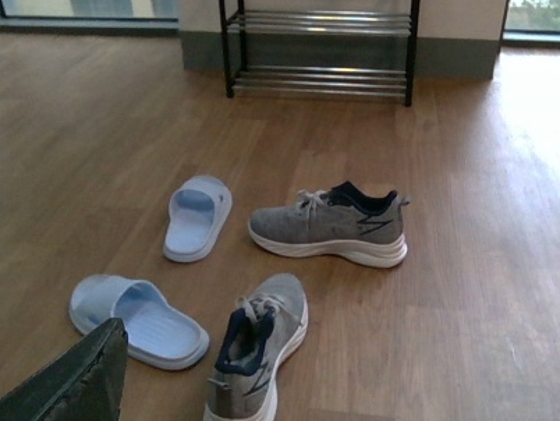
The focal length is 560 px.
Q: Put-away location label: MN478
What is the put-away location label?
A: MN478
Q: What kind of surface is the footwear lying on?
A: A brown wood-look floor
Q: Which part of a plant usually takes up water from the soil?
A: The roots
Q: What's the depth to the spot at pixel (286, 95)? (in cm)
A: 154.1 cm.
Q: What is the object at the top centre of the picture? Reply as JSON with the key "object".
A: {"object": "shoe rack"}
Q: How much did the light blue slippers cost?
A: I can't tell from the photo what the slippers cost.
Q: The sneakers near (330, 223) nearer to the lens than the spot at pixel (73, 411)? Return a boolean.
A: false
